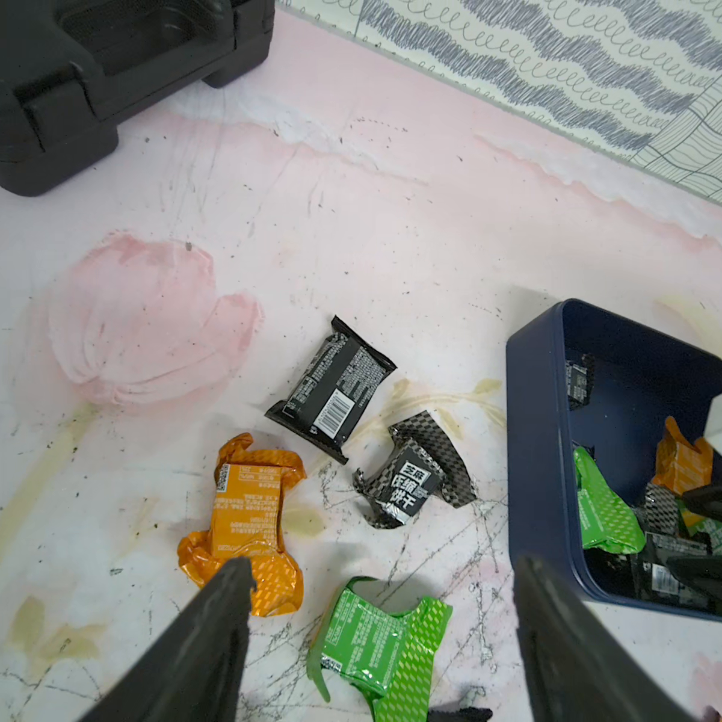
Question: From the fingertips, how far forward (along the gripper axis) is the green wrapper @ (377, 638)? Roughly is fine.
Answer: 2in

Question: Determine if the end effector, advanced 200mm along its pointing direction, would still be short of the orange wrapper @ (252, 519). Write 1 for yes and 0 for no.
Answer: 0

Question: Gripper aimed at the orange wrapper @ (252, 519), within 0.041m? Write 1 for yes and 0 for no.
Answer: 0

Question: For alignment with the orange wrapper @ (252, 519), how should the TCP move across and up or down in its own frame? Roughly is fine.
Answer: 3in left / 3in down

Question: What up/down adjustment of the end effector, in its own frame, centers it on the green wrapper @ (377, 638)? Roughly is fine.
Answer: 5in down

